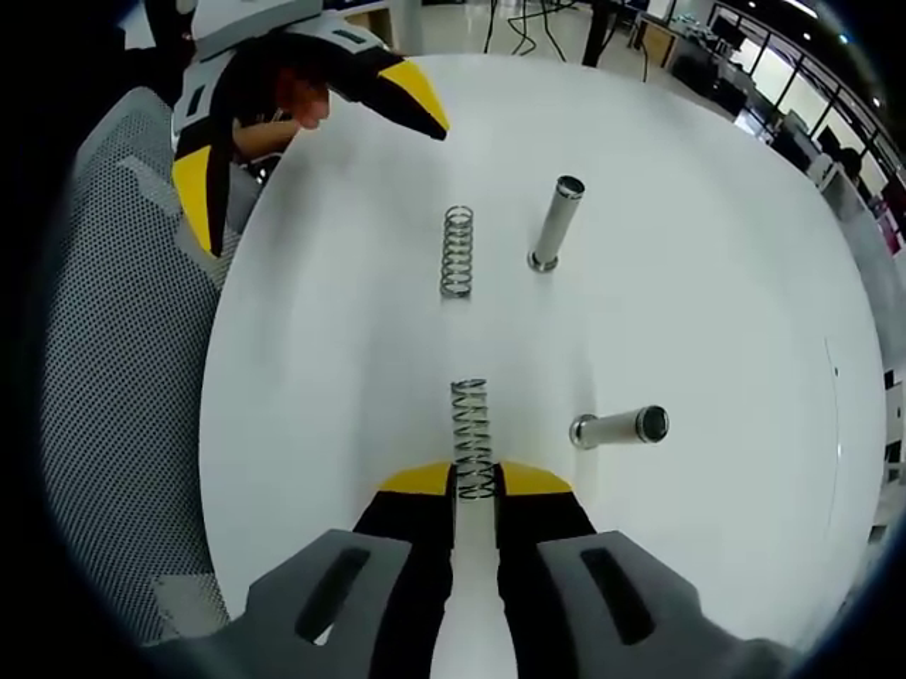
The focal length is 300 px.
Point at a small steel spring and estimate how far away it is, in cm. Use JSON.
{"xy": [467, 395], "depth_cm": 13.5}
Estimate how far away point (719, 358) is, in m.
0.14
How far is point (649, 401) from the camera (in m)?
0.13
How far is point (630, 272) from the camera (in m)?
0.16
